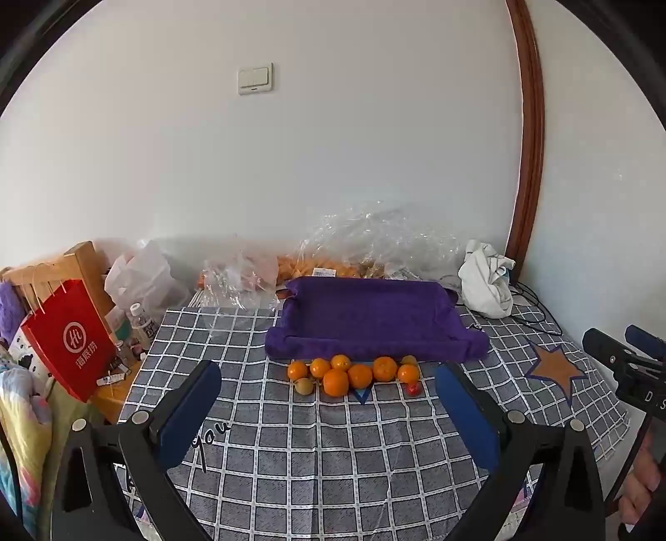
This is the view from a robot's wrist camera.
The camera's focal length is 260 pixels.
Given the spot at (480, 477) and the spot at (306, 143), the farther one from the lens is the spot at (306, 143).
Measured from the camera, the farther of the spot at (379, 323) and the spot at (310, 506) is the spot at (379, 323).
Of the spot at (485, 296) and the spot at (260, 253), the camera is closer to the spot at (485, 296).
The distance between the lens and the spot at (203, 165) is 55.5 cm.
